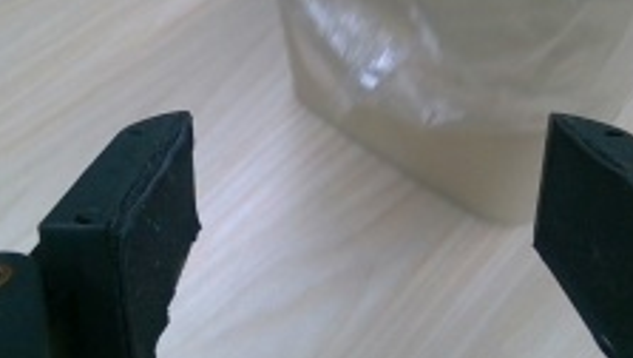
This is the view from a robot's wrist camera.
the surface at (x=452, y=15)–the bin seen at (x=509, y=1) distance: 1.9 cm
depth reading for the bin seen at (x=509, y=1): 15.7 cm
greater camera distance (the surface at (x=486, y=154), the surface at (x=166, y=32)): the surface at (x=166, y=32)
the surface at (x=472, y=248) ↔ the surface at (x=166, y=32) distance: 20.0 cm
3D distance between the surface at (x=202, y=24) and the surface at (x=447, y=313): 20.3 cm
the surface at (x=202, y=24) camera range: 34.0 cm
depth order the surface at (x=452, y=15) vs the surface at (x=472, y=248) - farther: the surface at (x=472, y=248)
